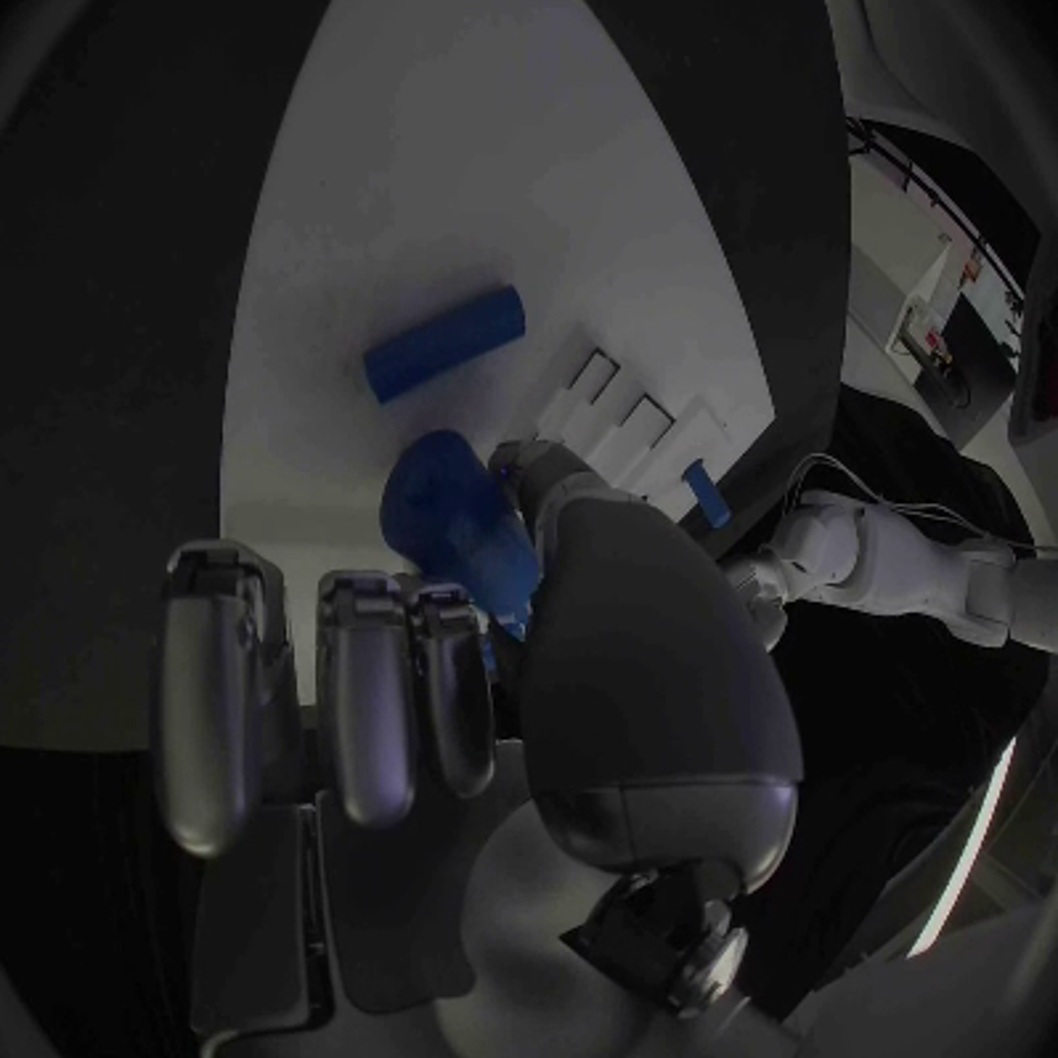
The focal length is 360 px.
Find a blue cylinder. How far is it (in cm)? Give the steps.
Position in the image: (438, 346)
Endpoints: (366, 380), (520, 304)
Size in the image = √((520 − 366)² + (380 − 304)²) = 172 px
Physical size ≈ 5.2 cm
Depth = focal length × physical size / size in the image = 360 × 5.2 / 172 = 10.9 cm
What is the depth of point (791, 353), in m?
0.214
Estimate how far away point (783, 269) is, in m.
0.147
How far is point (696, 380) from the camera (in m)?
0.186
